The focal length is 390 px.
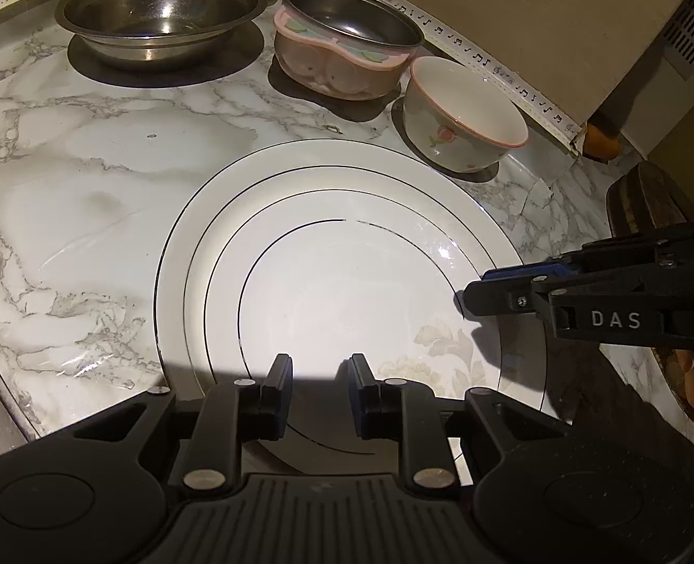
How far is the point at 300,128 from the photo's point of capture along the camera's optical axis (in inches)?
11.06

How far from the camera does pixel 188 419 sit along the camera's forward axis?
87 millimetres

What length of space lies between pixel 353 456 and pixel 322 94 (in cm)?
28.2

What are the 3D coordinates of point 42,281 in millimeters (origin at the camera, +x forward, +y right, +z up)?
(166, -163, -1)

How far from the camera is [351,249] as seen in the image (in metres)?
0.214

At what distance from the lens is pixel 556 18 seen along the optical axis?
10.19 inches

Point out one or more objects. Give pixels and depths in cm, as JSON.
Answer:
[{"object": "marble counter", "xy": [62, 183], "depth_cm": 19.3}, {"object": "wide steel bowl", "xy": [162, 10], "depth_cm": 28.2}]

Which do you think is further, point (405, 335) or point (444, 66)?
point (444, 66)

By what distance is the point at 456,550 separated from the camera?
0.044 metres

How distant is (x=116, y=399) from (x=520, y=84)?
0.412 meters

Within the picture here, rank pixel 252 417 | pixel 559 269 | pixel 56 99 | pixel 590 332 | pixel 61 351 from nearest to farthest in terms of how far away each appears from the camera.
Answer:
pixel 252 417, pixel 590 332, pixel 61 351, pixel 559 269, pixel 56 99

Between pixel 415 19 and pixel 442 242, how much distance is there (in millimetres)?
272

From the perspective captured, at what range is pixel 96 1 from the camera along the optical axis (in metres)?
0.232

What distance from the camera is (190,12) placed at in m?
0.293

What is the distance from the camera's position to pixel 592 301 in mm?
129

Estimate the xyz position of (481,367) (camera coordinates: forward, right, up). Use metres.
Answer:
(0.205, 0.074, -0.047)

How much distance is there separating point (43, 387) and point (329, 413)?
0.141 meters

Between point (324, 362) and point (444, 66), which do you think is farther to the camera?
point (444, 66)
